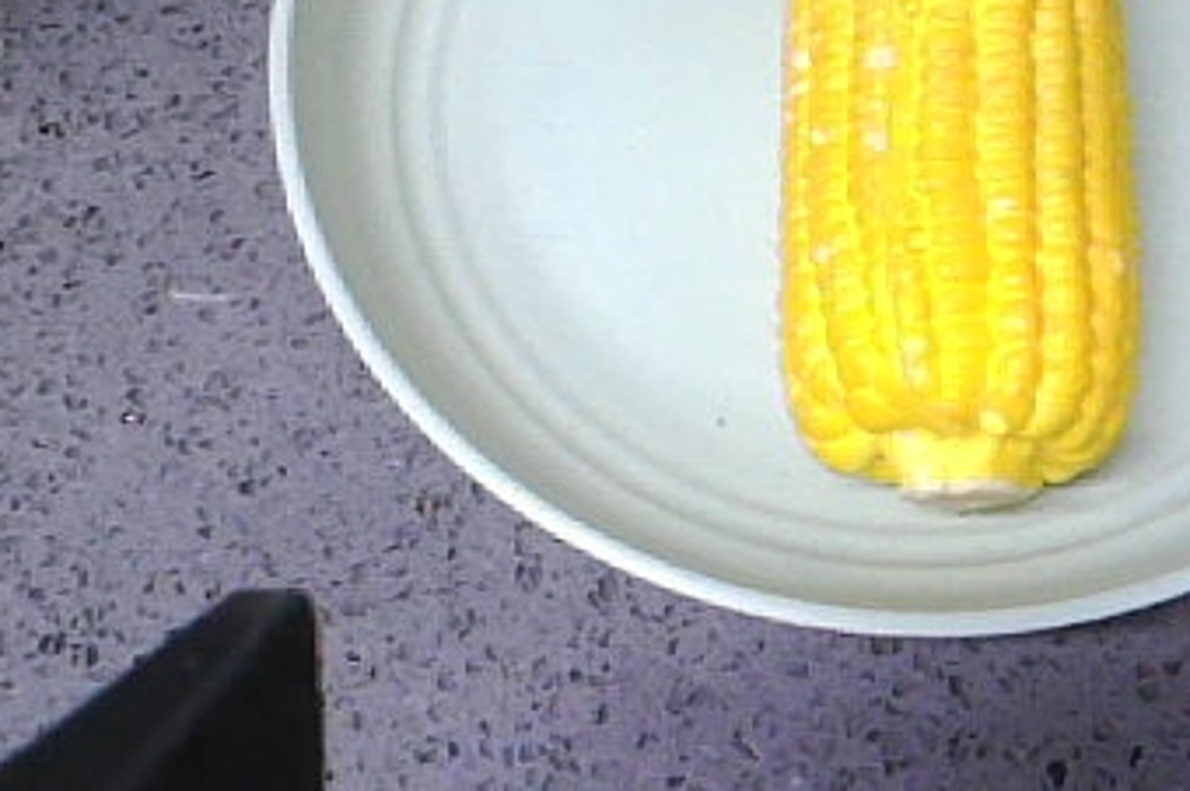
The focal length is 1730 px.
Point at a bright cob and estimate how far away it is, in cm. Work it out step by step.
Position in the image: (953, 155)
Edge pixels: (792, 7), (1118, 7)
Size in the image = 1118 - 792 = 326 px
Actual size ≈ 4.6 cm
Distance from the camera = focal length × actual size / size in the image = 1730 × 4.6 / 326 = 24.4 cm
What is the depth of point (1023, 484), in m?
0.233
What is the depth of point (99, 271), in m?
0.274
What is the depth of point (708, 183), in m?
0.273
